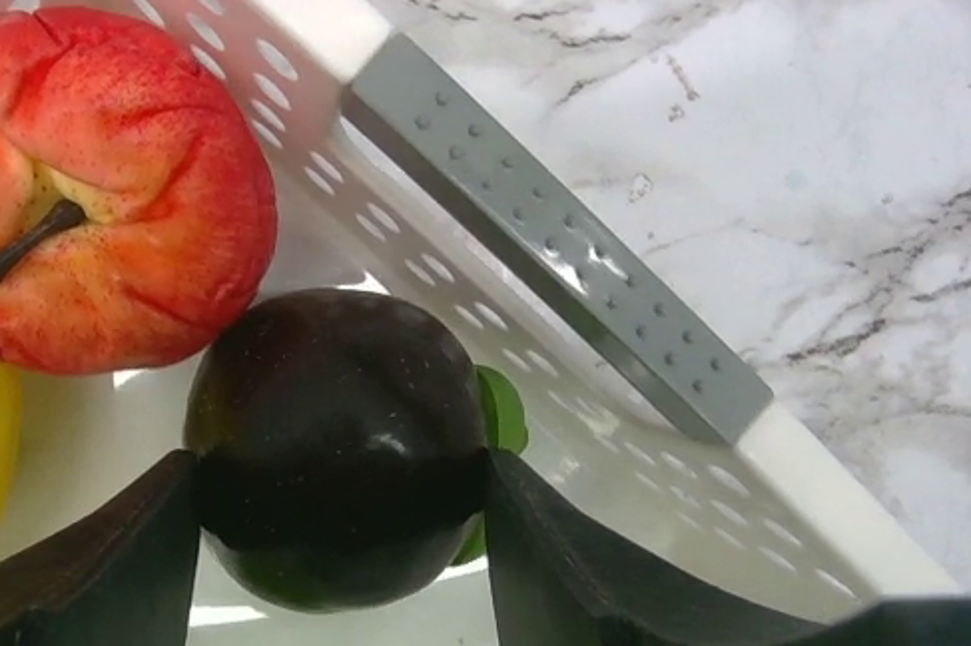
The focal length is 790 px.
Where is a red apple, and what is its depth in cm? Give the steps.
Pixel: (78, 202)
Opposite edges: (79, 8), (79, 373)
Span in the image = 373 - 8 = 365 px
Real span ~ 5.8 cm
Depth = focal length * real span / span in the image = 790 * 5.8 / 365 = 12.6 cm
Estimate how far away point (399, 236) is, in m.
0.160
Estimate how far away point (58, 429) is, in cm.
18.3
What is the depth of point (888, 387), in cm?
21.7
